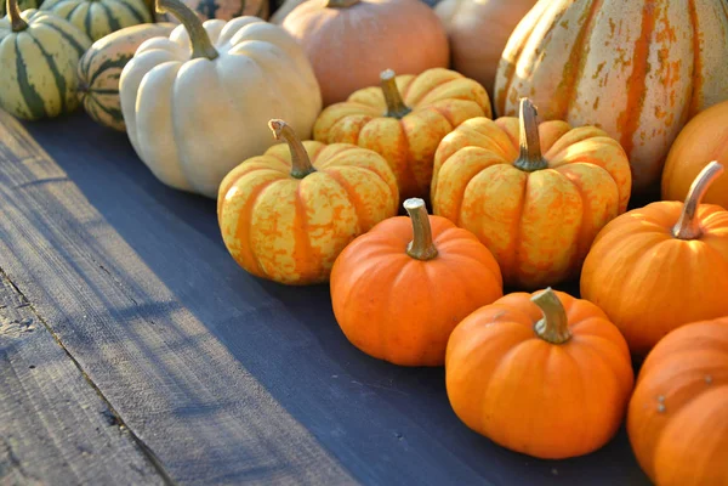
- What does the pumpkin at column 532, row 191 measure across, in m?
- ~0.102 m
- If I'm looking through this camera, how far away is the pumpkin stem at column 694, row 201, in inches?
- ~21.0 in
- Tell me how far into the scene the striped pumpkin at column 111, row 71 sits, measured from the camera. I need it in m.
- ~0.789 m
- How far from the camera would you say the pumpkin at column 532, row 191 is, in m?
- ~0.588 m
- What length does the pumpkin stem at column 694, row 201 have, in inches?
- ~1.6 in
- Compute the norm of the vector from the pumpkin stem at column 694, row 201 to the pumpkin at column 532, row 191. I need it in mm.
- ~88 mm
